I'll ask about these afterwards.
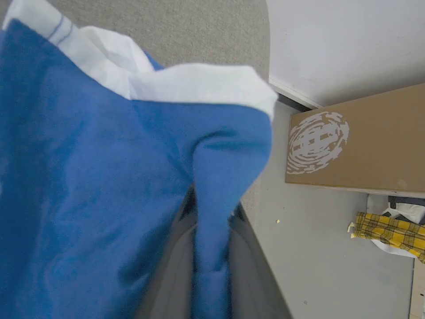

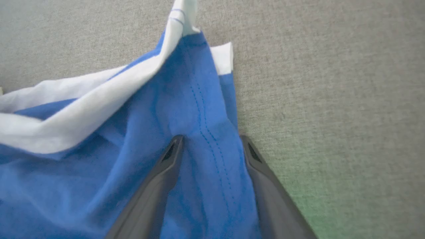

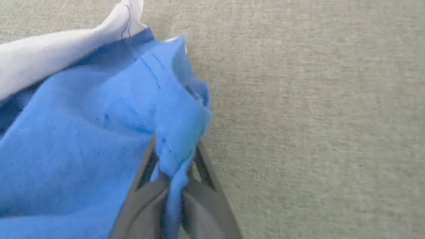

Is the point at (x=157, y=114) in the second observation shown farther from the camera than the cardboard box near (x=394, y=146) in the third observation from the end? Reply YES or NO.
NO
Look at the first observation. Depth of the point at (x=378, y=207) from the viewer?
95.3 centimetres
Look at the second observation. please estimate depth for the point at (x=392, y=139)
8.5 centimetres
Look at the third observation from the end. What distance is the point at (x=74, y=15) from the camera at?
14.4 centimetres
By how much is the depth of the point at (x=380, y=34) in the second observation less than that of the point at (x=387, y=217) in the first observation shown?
77.3 centimetres
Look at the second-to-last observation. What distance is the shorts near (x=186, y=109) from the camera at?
10.3 centimetres
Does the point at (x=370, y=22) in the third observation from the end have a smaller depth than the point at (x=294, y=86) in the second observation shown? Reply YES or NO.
NO
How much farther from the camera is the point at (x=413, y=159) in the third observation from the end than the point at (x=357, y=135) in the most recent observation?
30.7 centimetres
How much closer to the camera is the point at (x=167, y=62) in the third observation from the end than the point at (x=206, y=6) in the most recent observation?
4.1 centimetres
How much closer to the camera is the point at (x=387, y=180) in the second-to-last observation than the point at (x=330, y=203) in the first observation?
81.3 centimetres
